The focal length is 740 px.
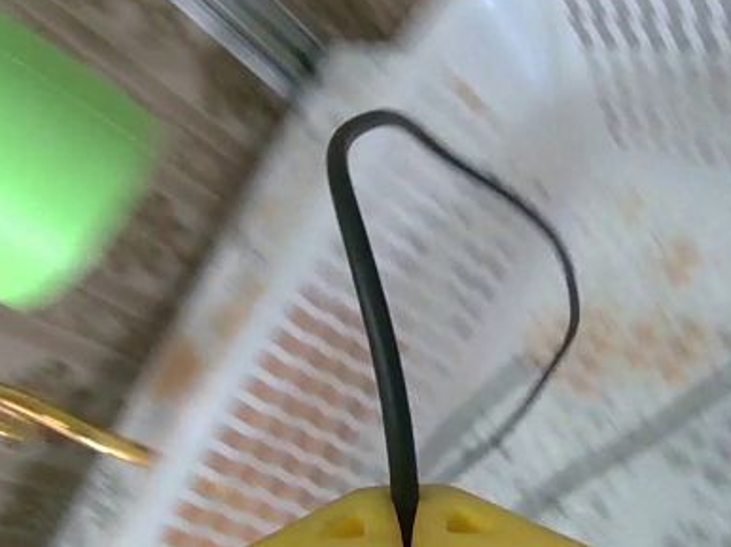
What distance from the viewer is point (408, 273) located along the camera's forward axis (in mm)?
309

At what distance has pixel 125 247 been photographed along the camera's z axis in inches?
21.79

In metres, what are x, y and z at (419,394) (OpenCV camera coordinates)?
(0.024, 0.053, 0.324)

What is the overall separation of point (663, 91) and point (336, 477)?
0.674 feet

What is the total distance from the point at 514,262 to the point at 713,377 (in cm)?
9.9

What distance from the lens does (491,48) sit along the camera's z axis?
0.30 metres

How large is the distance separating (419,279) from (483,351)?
0.05 m

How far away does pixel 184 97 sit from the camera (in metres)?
0.56

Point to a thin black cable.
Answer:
[366, 267]

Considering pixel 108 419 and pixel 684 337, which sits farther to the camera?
pixel 108 419

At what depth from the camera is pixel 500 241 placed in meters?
0.33

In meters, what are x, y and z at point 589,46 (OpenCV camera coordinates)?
(0.090, -0.091, 0.289)

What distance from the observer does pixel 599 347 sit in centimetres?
30.1

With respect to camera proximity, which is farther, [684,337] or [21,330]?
[21,330]

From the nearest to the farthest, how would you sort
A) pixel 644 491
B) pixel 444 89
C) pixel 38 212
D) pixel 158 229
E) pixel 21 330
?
1. pixel 38 212
2. pixel 644 491
3. pixel 444 89
4. pixel 21 330
5. pixel 158 229

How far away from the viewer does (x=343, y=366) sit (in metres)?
0.30

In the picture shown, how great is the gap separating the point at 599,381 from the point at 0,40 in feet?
0.80

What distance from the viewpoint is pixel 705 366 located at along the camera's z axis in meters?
0.27
